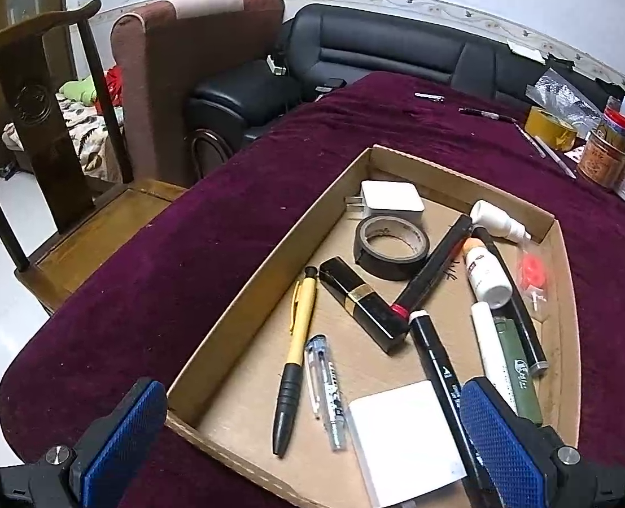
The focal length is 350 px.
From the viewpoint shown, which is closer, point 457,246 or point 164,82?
point 457,246

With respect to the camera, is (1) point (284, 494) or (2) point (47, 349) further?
(2) point (47, 349)

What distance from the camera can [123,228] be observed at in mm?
670

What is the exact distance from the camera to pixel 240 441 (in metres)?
0.157

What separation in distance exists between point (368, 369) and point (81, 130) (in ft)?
5.591

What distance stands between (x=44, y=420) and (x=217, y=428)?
111 millimetres

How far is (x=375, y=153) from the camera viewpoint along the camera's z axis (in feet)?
1.069

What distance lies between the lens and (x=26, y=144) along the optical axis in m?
0.506

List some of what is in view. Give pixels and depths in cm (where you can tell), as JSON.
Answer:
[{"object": "black tape roll", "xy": [390, 247]}, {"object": "clear pen", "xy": [326, 397]}, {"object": "black sofa", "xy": [393, 47], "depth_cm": 128.5}, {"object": "wooden chair", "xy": [43, 154], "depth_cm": 55.0}, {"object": "lipstick", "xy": [365, 304], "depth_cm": 20.6}, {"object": "yellow pen", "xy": [294, 346], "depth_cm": 19.5}]

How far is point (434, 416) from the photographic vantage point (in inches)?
5.77

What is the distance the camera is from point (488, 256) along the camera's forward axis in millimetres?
232

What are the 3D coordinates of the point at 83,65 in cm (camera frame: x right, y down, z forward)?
(-193.0, -165.9, 216.8)

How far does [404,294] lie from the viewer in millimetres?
217

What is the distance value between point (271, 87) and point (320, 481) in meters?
1.421

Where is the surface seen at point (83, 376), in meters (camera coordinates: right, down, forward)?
(-0.138, 0.070, 0.166)

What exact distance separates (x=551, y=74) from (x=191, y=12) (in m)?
1.457

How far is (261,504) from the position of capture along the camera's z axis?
0.431ft

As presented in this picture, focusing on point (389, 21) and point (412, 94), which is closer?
point (412, 94)
